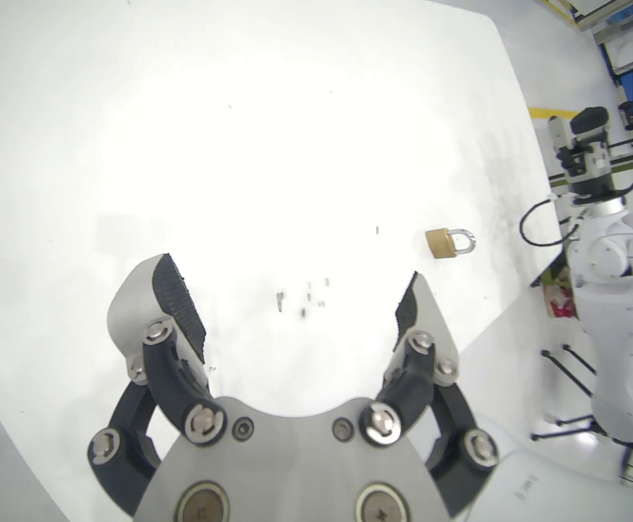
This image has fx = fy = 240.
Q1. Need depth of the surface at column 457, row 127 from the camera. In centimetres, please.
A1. Around 39.8 centimetres

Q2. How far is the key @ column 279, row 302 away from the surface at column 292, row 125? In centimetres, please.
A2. Around 20.7 centimetres

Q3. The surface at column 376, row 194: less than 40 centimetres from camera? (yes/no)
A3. Yes

